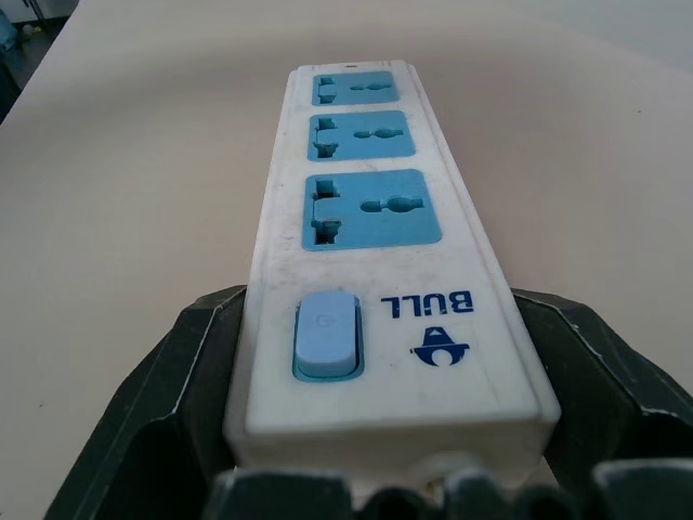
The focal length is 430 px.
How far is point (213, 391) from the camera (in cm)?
6.6
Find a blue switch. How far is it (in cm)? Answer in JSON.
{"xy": [328, 354], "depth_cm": 7.1}
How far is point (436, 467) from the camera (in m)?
0.071
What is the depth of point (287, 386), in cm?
7.1
